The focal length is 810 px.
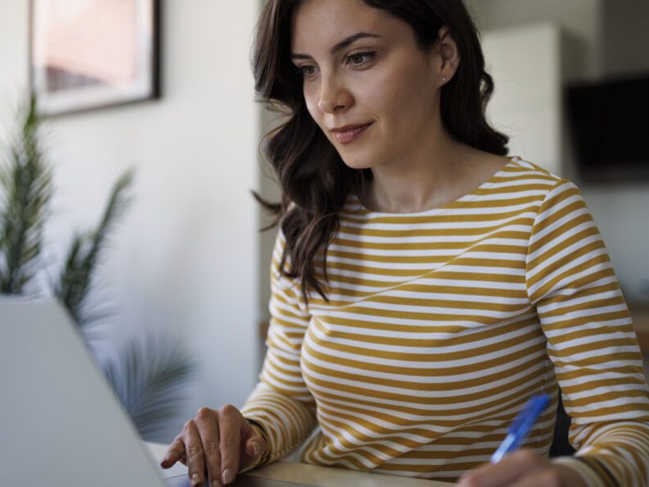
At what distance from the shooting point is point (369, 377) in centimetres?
107

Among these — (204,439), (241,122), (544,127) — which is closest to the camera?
(204,439)

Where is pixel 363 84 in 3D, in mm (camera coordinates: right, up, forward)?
(50, 205, 1041)

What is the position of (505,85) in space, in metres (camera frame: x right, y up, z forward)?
(0.90, 0.79, 3.97)

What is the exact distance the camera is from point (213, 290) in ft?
8.28

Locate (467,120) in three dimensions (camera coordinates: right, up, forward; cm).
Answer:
(21, 18, 117)

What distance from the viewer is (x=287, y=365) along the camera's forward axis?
1215 mm

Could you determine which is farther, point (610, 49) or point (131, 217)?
point (610, 49)

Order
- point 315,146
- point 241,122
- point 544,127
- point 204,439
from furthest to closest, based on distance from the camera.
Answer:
point 544,127 → point 241,122 → point 315,146 → point 204,439

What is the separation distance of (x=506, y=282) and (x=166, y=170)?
5.99 feet

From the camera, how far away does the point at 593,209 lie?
4246mm

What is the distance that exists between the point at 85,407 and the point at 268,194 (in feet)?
5.99

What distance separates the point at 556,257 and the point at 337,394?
1.17 ft

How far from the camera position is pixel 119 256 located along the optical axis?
2.81m

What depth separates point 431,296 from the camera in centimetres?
105

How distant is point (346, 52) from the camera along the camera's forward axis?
41.3 inches

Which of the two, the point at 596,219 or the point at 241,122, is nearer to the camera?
the point at 241,122

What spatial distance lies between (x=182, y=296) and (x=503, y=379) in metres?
1.72

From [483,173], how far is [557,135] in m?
3.01

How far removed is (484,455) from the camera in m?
1.09

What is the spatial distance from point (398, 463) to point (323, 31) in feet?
1.93

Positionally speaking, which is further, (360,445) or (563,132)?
(563,132)

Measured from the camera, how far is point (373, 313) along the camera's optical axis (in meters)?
1.08
